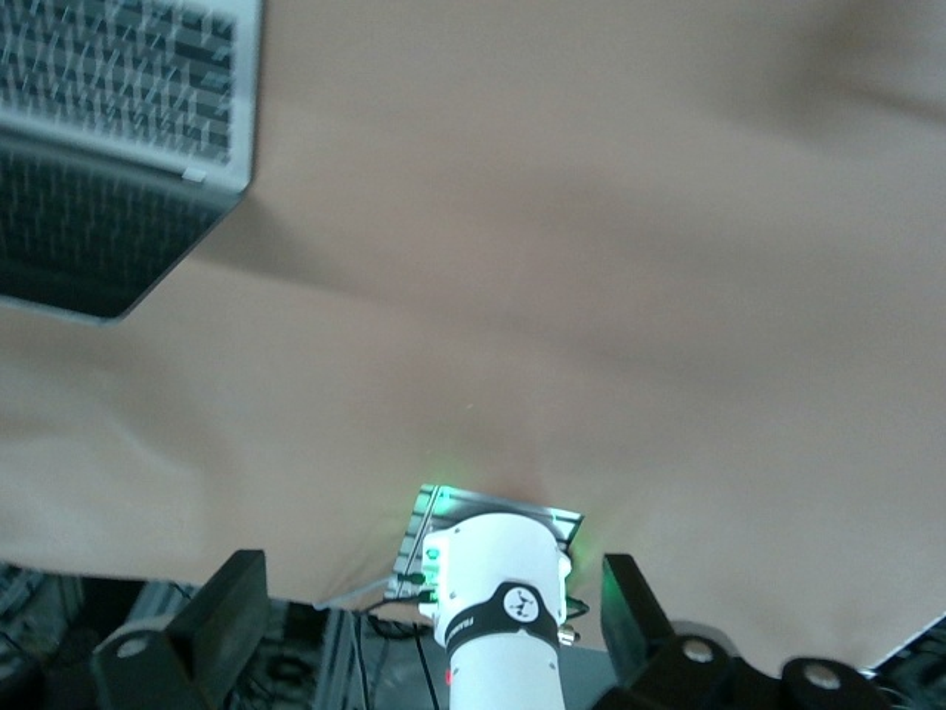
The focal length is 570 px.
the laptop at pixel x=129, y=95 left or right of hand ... Left
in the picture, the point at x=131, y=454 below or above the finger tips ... Above
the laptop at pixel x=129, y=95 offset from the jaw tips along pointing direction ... 11 in
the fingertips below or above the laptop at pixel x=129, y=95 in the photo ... Below
